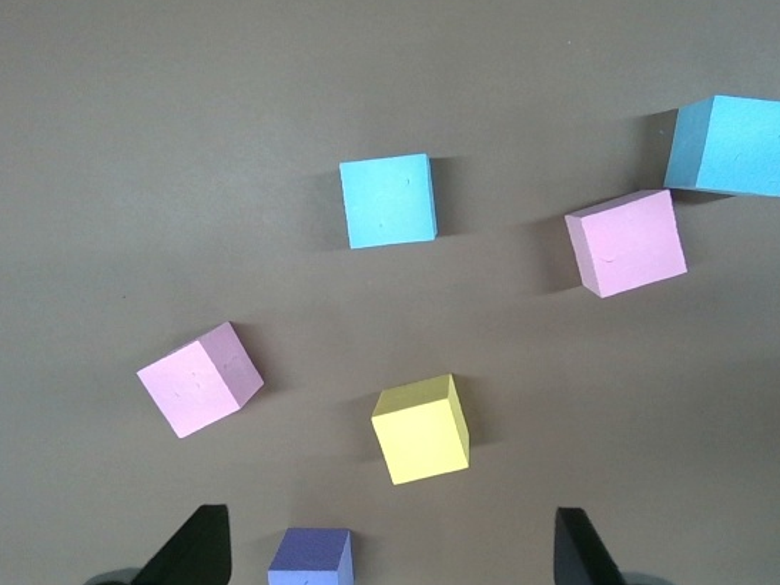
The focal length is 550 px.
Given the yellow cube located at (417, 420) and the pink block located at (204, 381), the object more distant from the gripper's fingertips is the pink block.
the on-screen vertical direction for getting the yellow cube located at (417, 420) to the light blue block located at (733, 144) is up
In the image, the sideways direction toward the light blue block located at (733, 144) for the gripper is right.
